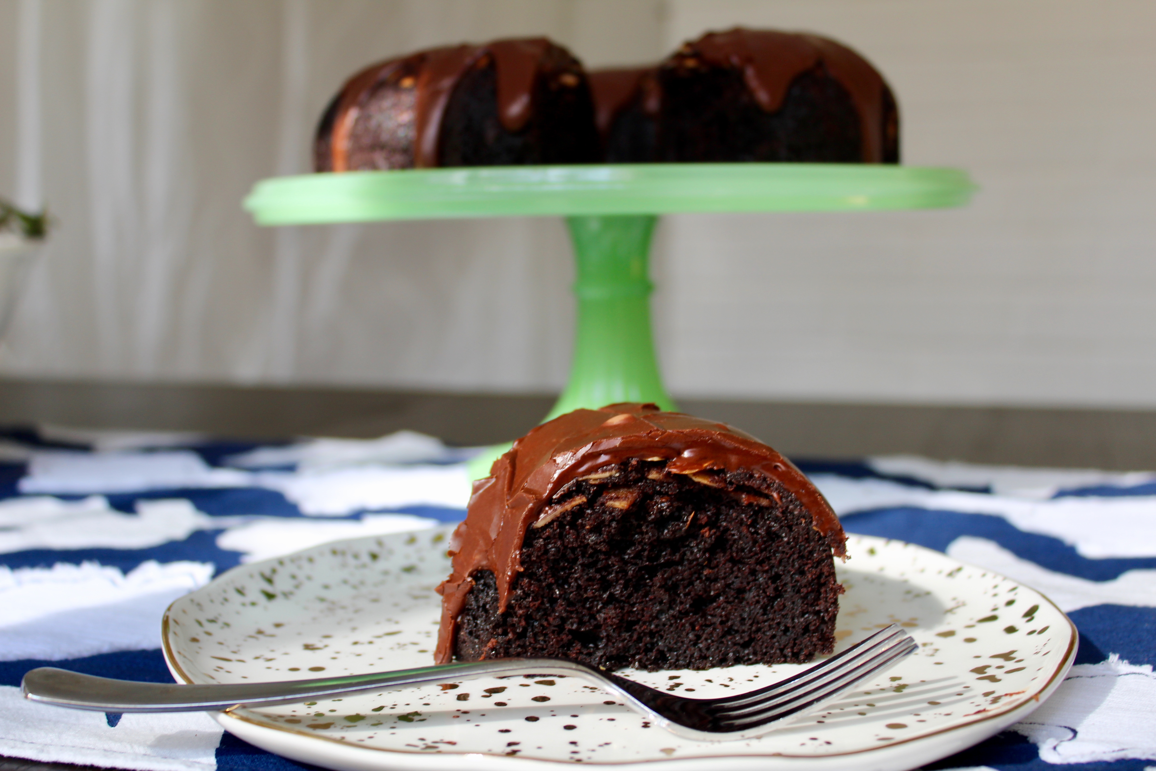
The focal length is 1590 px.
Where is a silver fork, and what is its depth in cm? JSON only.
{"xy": [632, 694], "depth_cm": 34.7}
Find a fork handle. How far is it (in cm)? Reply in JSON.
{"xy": [266, 691], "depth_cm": 33.4}
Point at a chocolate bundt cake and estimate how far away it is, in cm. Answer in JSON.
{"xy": [640, 549], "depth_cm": 40.2}
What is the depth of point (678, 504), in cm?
40.0
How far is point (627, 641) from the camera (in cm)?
40.4
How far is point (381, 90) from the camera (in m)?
0.548
